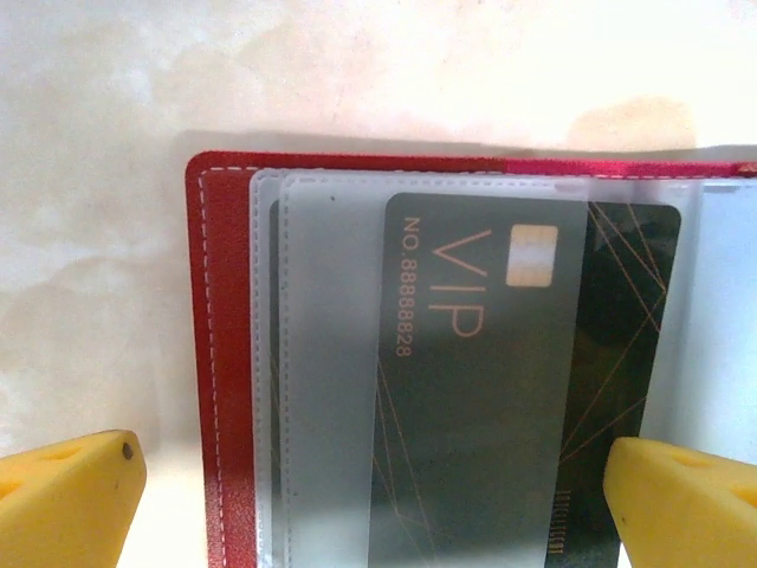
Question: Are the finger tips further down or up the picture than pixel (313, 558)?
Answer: Up.

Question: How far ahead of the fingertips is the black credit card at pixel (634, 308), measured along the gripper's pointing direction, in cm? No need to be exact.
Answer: Approximately 1 cm.

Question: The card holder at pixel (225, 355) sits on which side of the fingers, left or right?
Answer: Left.

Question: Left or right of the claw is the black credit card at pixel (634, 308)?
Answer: Right.

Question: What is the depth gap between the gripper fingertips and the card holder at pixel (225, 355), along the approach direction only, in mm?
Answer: Approximately 7 mm.

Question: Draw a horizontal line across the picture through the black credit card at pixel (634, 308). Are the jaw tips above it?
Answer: No.

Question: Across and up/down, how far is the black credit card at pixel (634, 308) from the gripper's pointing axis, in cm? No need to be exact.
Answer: Right by 5 cm, up by 3 cm.

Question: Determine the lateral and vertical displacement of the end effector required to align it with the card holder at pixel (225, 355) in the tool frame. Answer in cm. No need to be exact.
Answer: Left by 3 cm, up by 2 cm.

